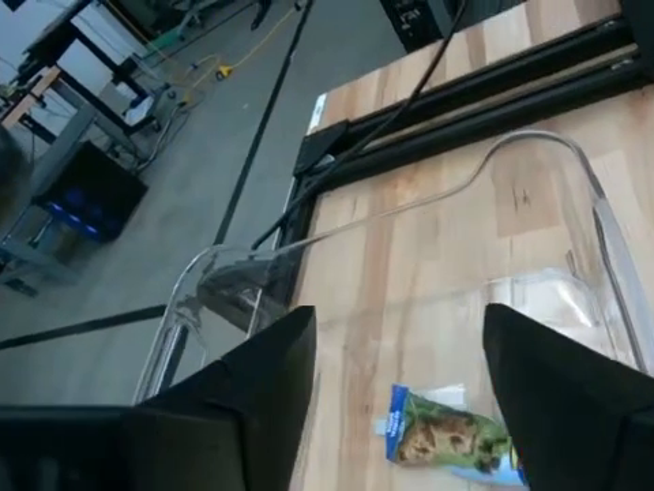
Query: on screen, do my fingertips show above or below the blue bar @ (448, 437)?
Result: Above.
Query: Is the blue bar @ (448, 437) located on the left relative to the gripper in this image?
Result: No.
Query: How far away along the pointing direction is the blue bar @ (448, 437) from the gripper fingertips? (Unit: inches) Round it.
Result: 4
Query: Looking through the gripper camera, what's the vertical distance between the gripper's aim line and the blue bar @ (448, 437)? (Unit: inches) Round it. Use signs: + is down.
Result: 5
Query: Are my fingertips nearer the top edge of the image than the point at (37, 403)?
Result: Yes.
